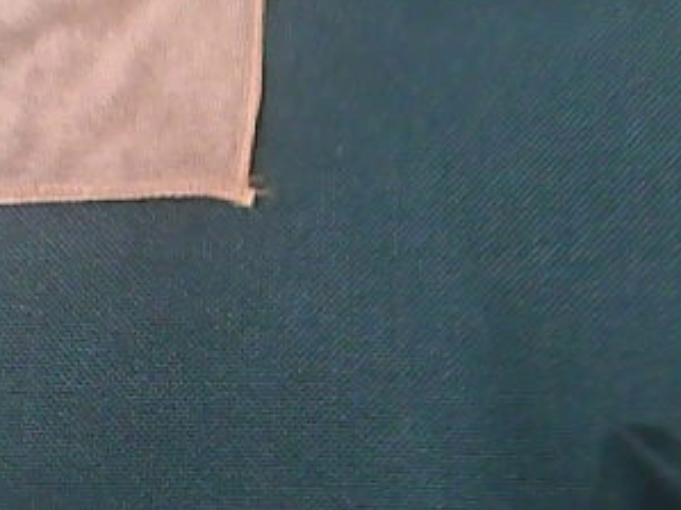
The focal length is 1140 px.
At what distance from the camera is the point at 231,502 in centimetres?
32.3

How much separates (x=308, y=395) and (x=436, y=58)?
0.113 meters

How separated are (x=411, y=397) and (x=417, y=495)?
2.7 centimetres

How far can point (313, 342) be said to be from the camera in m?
0.335

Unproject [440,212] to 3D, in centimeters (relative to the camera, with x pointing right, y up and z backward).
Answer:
(3.0, 1.3, -34.3)

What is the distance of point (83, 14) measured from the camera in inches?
14.97

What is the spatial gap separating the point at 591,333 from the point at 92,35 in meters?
0.188

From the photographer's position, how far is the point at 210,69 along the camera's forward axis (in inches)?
14.50

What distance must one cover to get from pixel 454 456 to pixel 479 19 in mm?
137

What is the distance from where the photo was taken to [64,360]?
0.343 metres

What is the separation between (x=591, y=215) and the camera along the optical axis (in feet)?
1.106

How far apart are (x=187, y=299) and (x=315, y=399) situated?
0.165 ft

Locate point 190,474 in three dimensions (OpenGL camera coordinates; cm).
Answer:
(-4.3, -6.3, -32.7)

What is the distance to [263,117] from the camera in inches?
14.20

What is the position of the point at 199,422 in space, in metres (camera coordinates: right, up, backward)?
(-0.041, -0.049, -0.332)

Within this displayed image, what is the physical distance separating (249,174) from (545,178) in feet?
0.294

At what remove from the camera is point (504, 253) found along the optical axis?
337 mm

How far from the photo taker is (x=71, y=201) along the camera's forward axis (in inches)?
14.14
